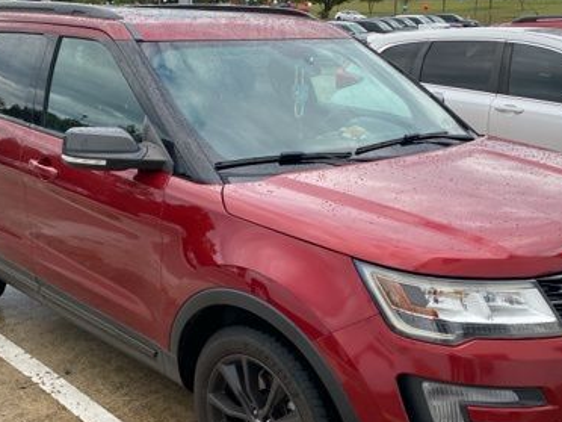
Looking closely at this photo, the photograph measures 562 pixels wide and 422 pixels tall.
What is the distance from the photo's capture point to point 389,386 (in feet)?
7.29

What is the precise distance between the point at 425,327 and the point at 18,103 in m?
2.58

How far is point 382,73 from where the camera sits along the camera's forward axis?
3.99 metres

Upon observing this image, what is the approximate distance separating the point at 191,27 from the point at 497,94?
3.73 m

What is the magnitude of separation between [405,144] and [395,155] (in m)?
0.19

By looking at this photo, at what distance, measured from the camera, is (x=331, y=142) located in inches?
127

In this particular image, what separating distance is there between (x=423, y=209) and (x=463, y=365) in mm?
585

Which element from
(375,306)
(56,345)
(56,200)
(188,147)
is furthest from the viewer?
(56,345)

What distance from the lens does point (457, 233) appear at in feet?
7.75

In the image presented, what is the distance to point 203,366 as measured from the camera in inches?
114

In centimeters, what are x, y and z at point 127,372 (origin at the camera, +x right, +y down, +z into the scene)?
(-80, 85, 410)

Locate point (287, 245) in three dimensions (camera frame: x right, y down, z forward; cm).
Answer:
(2, 11, 250)

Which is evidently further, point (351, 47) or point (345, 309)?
point (351, 47)

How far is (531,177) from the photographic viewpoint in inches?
117

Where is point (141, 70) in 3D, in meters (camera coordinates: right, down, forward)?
(-0.55, -0.55, 3.18)

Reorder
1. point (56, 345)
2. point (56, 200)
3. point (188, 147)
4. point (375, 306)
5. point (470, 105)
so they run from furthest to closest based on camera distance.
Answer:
1. point (470, 105)
2. point (56, 345)
3. point (56, 200)
4. point (188, 147)
5. point (375, 306)

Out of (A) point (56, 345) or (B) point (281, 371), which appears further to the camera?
(A) point (56, 345)

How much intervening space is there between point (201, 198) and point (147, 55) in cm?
75

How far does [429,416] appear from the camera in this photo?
2205 mm

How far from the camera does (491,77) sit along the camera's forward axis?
6.55 metres

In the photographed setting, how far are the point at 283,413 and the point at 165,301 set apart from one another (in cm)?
66

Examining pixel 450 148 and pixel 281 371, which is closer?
pixel 281 371

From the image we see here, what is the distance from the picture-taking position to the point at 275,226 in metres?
2.55
